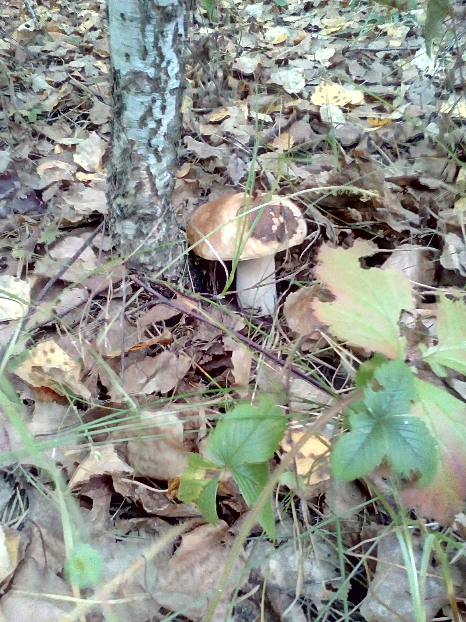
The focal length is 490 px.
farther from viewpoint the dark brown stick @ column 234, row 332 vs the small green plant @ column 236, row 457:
The dark brown stick
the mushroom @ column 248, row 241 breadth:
11 cm
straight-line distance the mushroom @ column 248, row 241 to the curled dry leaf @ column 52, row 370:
22 cm
